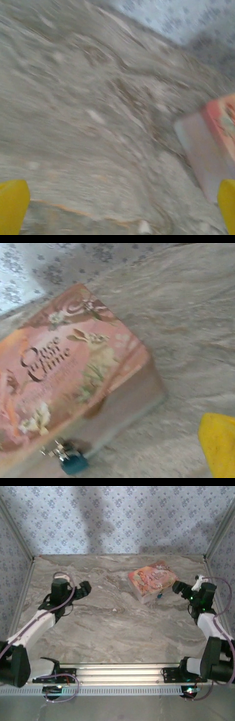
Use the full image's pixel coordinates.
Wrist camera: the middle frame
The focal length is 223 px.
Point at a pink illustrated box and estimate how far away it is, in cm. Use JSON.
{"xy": [52, 381], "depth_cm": 23.1}
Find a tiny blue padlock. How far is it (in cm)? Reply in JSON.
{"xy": [73, 463], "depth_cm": 21.8}
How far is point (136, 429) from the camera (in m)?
0.247
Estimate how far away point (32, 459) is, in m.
0.200
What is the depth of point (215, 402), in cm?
22.6
